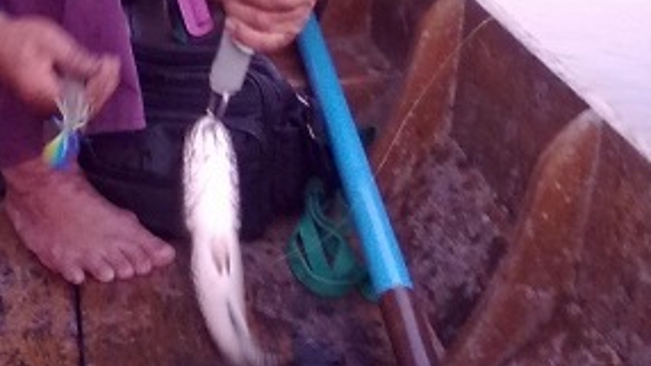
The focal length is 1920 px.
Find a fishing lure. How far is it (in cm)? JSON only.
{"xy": [67, 126], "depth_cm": 194.2}
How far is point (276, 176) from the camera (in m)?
2.16
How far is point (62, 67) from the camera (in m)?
1.92
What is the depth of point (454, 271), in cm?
205.9
